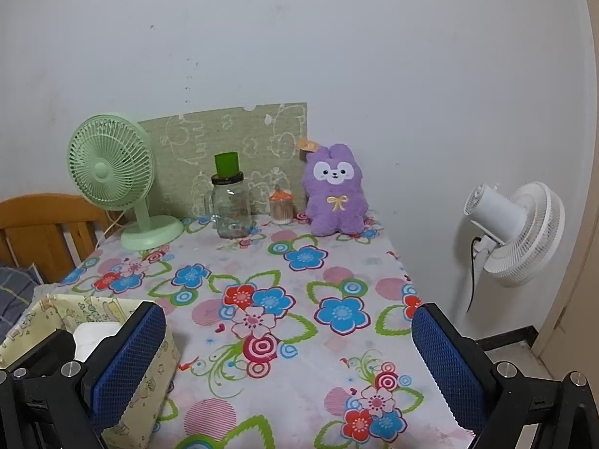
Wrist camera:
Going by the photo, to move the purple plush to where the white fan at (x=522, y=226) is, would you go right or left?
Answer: right
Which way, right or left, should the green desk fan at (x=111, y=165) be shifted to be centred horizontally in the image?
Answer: right
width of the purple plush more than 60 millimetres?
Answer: yes
